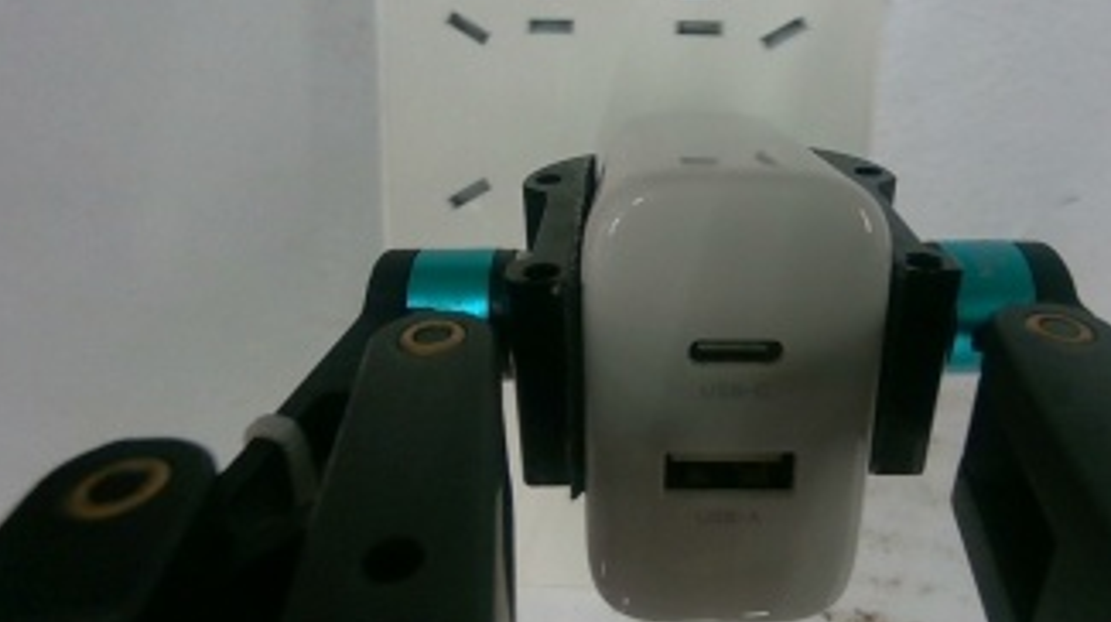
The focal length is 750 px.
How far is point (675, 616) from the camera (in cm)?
9.4
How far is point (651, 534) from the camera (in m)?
0.091
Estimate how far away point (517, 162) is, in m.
0.132
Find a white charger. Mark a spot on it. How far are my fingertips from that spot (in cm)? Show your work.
Where the fingertips would meet: at (700, 302), depth ≈ 11.2 cm
White charger: at (736, 240), depth ≈ 8.2 cm
Ahead = object depth - fingertip depth = 8.2 - 11.2 = -3.0 cm
Right of the fingertips ≈ 0.2 cm
Down from the fingertips ≈ -0.9 cm
Total distance = sqrt(ahead^2 + right^2 + down^2) = sqrt((-3.0)^2 + 0.2^2 + (-0.9)^2) = 3.1 cm
